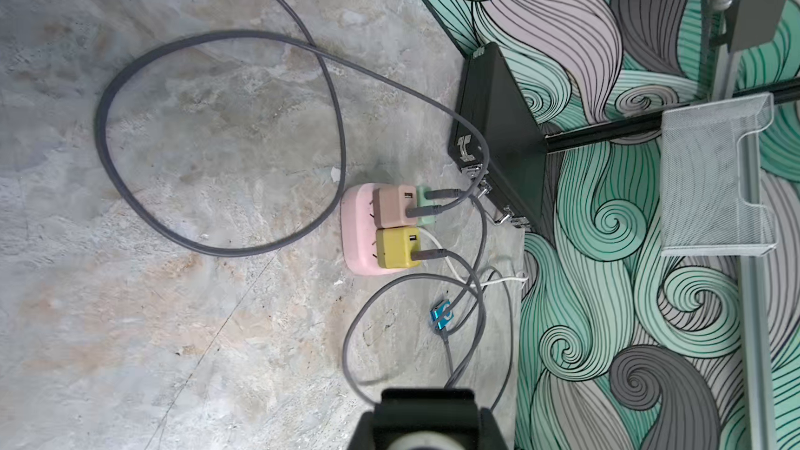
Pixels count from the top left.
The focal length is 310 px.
**Question:** Looking at the picture, what's the actual width of the yellow adapter? Roughly is fine.
**Answer:** 2 inches

**Question:** Estimate the distance between the camera and the yellow adapter. Roughly is fine.
**Answer:** 13 inches

